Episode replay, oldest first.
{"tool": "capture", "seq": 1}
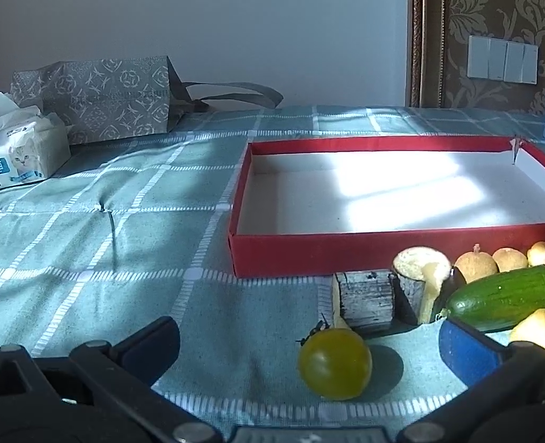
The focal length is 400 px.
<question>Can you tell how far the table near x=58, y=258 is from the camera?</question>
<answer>29.7 centimetres.</answer>
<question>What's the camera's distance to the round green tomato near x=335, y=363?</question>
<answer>16.5 centimetres.</answer>
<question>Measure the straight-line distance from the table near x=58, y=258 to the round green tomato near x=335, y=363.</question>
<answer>24.9 centimetres.</answer>
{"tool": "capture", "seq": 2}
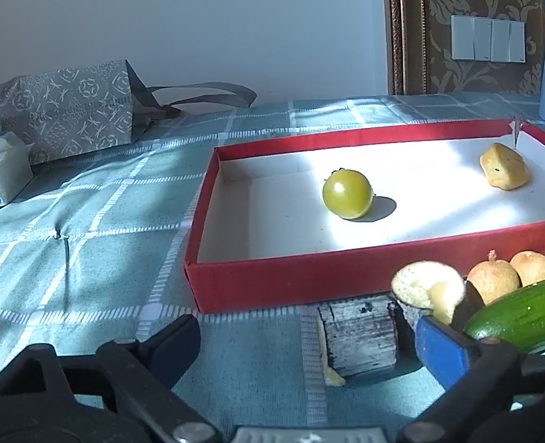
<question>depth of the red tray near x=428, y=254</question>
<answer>19.3 centimetres.</answer>
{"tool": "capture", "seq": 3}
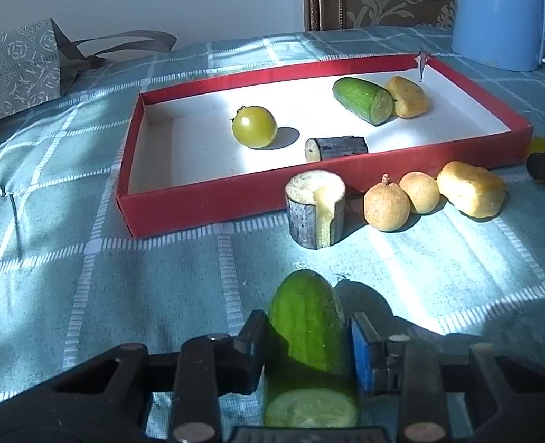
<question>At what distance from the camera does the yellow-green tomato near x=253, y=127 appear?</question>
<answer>29.8 centimetres.</answer>
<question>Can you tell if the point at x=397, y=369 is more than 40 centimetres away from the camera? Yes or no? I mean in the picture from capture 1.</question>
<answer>No.</answer>
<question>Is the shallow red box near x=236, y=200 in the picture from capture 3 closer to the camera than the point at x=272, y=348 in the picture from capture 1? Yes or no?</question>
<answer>No.</answer>
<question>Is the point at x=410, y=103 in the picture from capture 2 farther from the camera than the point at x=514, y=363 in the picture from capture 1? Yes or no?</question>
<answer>Yes.</answer>
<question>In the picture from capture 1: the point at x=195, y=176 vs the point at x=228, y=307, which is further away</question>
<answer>The point at x=195, y=176.</answer>
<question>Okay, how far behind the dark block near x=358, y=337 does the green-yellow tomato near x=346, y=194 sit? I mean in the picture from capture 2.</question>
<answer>11.5 centimetres.</answer>
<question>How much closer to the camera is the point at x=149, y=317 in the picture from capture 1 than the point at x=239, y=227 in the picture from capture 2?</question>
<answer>5.8 centimetres.</answer>
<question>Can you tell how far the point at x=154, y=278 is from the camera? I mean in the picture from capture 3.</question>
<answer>22.3 centimetres.</answer>
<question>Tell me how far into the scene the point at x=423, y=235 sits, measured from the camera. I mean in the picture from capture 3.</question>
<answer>23.1 centimetres.</answer>
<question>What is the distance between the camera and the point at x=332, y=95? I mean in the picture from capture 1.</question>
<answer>79.1 centimetres.</answer>
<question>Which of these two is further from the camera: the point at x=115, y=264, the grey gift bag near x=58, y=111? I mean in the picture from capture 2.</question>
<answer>The grey gift bag near x=58, y=111.</answer>
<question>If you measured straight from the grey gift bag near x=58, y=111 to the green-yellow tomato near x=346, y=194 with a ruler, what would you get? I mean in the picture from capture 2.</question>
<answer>44.3 centimetres.</answer>
